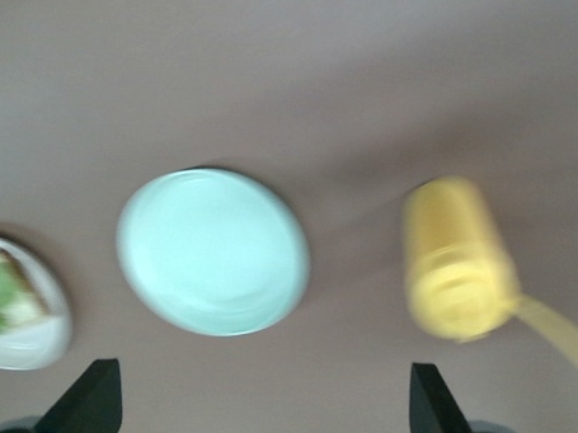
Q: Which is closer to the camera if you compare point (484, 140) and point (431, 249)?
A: point (431, 249)
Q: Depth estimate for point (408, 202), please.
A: 48.7 cm
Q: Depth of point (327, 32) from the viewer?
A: 43.6 cm
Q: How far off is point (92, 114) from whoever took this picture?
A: 51.5 cm
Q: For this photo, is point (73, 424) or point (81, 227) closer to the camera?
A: point (73, 424)
